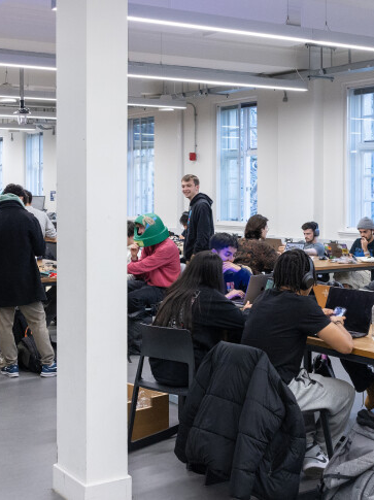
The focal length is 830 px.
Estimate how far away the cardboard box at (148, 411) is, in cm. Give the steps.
Opposite edges: (132, 383), (132, 439)
Real size ≈ 32.2 cm
Apparent size = 439 - 383 = 56 px
Distance from the camera = focal length × real size / apparent size = 830 × 32.2 / 56 = 477.3 cm
